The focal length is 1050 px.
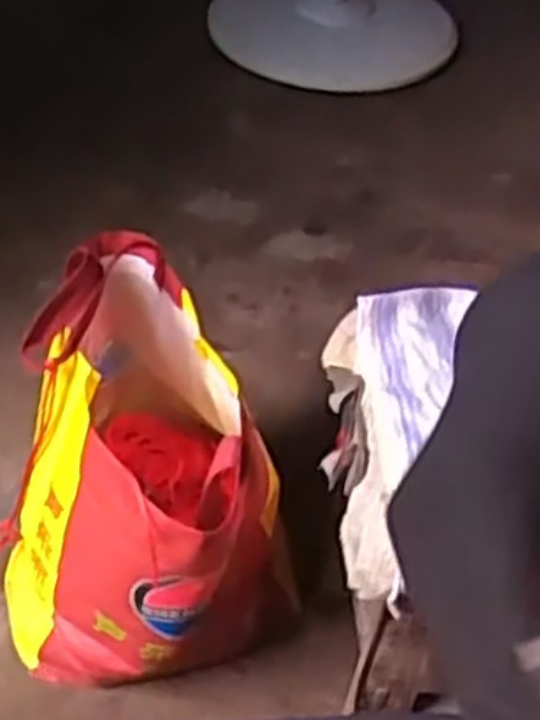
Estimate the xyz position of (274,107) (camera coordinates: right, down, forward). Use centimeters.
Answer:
(0.2, -35.5, 155.5)

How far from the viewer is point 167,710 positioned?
0.84 metres

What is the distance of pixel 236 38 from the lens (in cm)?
157.1

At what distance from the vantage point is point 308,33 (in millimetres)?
1553

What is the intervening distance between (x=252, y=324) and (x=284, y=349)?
47 mm

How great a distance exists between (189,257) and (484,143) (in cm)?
51.6

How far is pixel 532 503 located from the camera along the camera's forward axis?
9.48 inches

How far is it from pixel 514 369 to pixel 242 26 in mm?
1385

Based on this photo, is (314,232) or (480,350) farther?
(314,232)

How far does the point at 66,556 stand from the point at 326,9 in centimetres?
106.5

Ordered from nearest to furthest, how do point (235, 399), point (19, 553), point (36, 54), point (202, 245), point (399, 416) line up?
point (399, 416), point (235, 399), point (19, 553), point (202, 245), point (36, 54)

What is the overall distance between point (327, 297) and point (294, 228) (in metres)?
0.16

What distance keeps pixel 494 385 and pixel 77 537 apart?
515 millimetres

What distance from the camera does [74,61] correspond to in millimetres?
1874

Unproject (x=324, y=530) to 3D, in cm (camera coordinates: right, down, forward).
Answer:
(4.8, 15.3, 94.6)

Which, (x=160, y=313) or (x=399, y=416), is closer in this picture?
(x=399, y=416)

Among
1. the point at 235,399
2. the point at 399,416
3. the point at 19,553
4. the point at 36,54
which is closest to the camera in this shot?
the point at 399,416

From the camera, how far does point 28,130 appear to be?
6.301 feet

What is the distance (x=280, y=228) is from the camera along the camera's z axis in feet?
4.39

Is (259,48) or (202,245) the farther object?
(259,48)

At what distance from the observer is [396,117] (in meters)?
1.55

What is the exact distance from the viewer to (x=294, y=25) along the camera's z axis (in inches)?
61.34

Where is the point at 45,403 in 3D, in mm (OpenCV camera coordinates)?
(-165, 32, 763)
